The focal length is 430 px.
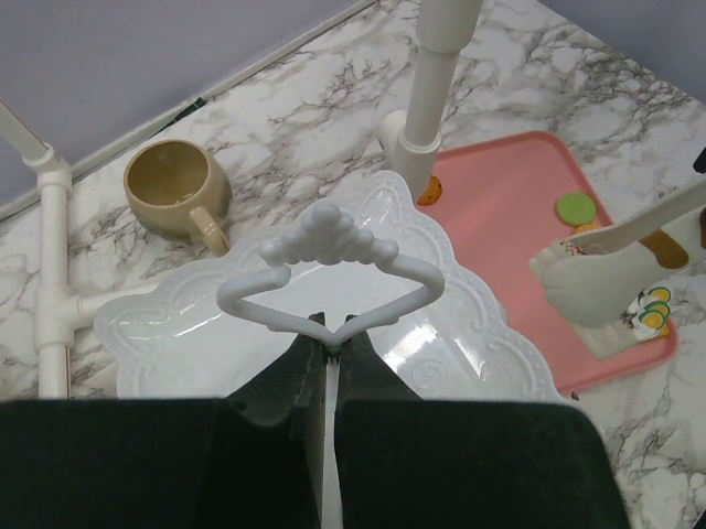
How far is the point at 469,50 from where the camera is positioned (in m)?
0.627

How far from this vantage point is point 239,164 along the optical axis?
0.539 metres

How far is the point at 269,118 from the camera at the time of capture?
57.1 cm

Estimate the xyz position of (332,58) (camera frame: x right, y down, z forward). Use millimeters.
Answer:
(-35, -303, 617)

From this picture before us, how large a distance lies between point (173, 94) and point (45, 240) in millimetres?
248

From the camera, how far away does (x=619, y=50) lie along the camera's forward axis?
2.138 ft

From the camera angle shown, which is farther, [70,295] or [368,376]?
[70,295]

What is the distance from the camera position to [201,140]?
555 millimetres

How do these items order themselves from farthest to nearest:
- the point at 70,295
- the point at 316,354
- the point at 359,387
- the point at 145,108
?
the point at 145,108 → the point at 70,295 → the point at 316,354 → the point at 359,387

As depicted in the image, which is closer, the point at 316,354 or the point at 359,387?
the point at 359,387

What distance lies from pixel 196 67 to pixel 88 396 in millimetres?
420

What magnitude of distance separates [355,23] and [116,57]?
13.48 inches

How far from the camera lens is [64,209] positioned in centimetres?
48.9

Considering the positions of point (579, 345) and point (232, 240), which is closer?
point (579, 345)

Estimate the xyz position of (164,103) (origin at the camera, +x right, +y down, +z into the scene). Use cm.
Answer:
(-25.5, -22.2, 57.1)

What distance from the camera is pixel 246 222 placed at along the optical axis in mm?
506

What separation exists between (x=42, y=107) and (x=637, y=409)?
27.49 inches

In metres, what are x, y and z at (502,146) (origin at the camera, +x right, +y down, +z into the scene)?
(0.186, -0.158, 0.549)

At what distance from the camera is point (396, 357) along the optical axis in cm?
17.9

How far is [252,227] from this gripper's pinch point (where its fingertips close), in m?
0.377

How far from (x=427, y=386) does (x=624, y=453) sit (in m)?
0.347

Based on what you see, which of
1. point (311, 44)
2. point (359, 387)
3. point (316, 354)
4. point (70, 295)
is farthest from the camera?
point (311, 44)

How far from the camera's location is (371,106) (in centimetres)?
58.1

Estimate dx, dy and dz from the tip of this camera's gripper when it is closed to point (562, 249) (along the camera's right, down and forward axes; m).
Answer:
(0.124, -0.030, 0.097)

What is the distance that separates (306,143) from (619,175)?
1.303 feet

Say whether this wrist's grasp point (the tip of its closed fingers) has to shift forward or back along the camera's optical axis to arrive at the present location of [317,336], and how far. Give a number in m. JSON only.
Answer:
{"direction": "back", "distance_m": 0.030}

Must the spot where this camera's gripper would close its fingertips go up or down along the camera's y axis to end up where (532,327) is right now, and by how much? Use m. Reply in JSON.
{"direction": "down", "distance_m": 0.042}
